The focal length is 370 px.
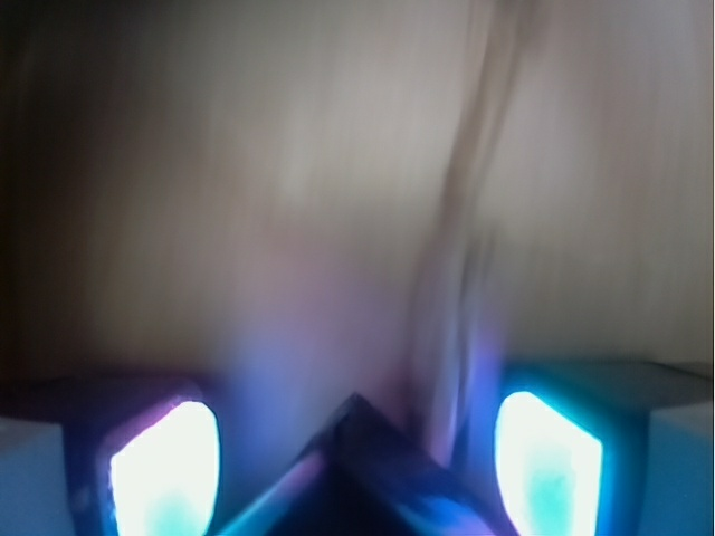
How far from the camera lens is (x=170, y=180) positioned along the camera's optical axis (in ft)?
0.263

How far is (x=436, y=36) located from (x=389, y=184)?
0.097 feet

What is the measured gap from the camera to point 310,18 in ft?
0.236

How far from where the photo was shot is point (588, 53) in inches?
2.53

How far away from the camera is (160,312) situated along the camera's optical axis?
8.4 centimetres

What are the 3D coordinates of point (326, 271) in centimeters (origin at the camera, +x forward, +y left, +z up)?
(7.7, 0.3, 0.0)

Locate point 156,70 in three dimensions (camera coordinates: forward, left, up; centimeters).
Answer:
(7.8, 4.0, 4.5)

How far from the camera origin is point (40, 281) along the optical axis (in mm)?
88

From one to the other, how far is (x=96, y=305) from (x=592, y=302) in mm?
109

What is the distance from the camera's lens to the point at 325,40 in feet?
0.236

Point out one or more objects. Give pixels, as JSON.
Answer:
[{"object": "black box", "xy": [358, 481]}]

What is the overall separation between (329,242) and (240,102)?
0.035 metres

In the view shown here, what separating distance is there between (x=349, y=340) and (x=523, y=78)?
0.061 m

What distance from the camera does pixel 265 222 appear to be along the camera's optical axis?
78mm

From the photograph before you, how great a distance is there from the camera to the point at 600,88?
65 mm
